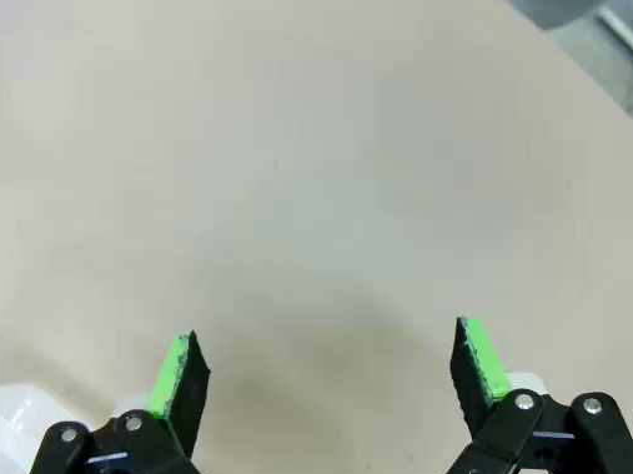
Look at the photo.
distance the point at [486, 102] to the point at [8, 217] (centimetres) = 31.1
the point at [8, 217] z distance from camera (centimetres) = 22.8
viewer distance to the point at [46, 215] (centimetres) = 23.2
measured depth of the point at [403, 172] (centimetres) = 26.5
the point at [266, 307] depth (centimetres) = 24.6
lens-to-point at [486, 102] distance (centimetres) = 27.8
